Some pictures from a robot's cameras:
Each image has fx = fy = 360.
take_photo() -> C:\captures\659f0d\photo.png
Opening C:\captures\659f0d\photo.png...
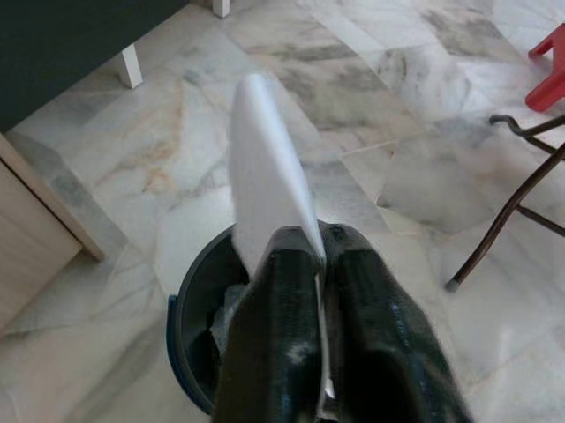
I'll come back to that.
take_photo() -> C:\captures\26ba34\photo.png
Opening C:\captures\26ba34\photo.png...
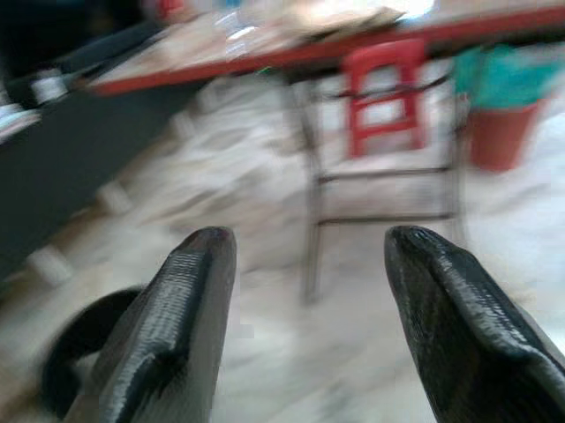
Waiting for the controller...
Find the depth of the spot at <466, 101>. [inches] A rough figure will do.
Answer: 32 inches
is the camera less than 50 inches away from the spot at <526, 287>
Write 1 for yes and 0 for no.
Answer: 1
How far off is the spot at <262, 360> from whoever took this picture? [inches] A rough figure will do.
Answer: 35 inches
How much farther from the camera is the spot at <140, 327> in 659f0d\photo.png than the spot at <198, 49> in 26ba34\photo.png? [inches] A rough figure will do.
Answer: 5 inches
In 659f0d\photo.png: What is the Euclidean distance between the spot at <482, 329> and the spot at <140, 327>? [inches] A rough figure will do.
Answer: 29 inches
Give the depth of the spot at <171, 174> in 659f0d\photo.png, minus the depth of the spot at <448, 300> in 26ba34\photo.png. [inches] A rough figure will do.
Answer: 30 inches
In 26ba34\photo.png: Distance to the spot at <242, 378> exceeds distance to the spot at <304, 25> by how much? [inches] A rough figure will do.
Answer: 16 inches
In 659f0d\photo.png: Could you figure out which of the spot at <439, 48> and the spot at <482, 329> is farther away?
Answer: the spot at <439, 48>
